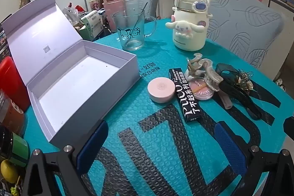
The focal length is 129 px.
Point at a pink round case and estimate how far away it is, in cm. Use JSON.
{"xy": [161, 89], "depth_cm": 22.7}
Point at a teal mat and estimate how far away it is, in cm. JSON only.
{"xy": [161, 151], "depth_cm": 17.2}
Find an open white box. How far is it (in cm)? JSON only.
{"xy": [77, 84], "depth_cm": 26.9}
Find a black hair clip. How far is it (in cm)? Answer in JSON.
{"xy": [242, 97], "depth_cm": 21.0}
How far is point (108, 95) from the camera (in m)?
0.208
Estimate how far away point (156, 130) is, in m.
0.195
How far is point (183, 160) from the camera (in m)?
0.160
